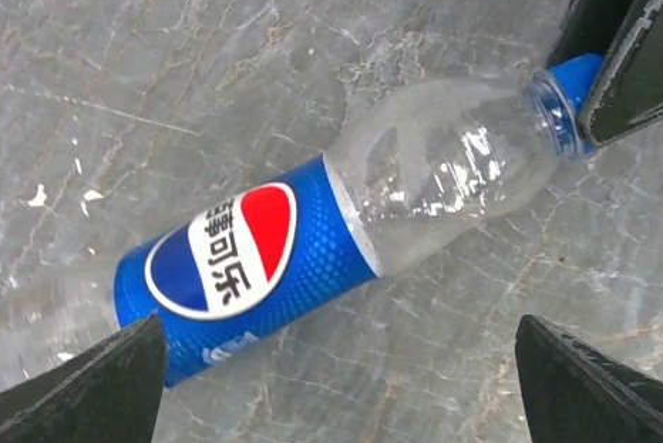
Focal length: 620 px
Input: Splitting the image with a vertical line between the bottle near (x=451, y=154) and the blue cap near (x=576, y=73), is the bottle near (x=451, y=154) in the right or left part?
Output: Left
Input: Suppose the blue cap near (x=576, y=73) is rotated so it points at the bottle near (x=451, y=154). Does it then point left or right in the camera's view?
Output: Left
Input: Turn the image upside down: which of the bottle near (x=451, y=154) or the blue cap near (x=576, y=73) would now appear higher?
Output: The bottle
